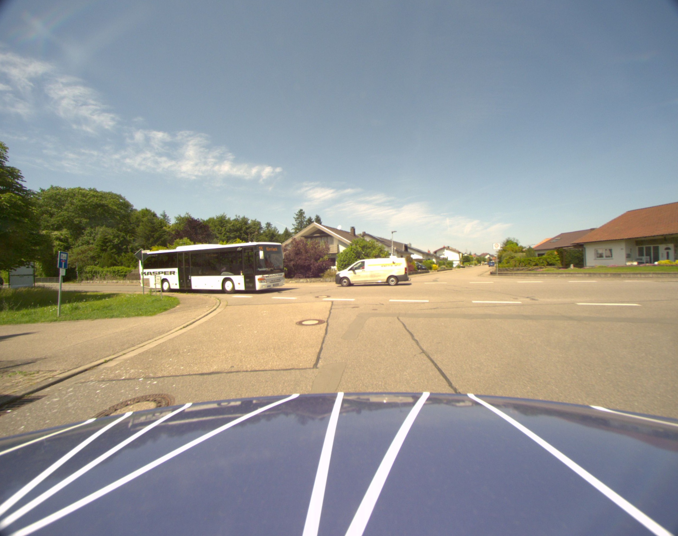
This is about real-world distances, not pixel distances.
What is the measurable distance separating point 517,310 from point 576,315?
1.36 m

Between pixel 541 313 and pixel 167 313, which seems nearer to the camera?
pixel 541 313

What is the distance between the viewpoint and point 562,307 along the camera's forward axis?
830 centimetres

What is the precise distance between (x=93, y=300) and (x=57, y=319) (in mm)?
6578

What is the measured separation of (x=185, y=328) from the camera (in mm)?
7280

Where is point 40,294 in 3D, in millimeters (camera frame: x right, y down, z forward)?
(-17063, 1495, 14611)

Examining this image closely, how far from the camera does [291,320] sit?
793 cm

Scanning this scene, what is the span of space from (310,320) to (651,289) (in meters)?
15.5

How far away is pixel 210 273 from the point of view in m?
16.6

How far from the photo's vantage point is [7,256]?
40.1ft

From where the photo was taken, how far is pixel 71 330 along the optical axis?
26.8 feet

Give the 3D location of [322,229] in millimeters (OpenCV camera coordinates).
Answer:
(-2231, -5263, 34277)

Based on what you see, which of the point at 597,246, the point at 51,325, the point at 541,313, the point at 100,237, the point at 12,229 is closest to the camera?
the point at 541,313

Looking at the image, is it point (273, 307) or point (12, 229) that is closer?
point (273, 307)

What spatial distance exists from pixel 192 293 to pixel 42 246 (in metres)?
10.4

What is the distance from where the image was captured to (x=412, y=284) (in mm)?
18265

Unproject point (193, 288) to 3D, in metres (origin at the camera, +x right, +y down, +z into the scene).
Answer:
(-9.71, 1.37, 16.96)

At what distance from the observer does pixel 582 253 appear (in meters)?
36.9

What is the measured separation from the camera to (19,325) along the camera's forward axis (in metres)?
9.22

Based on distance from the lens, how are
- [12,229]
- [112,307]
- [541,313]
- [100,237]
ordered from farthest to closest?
1. [100,237]
2. [12,229]
3. [112,307]
4. [541,313]

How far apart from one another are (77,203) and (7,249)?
70.6 metres

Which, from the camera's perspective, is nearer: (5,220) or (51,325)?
(51,325)

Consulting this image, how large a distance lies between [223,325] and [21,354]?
408 centimetres
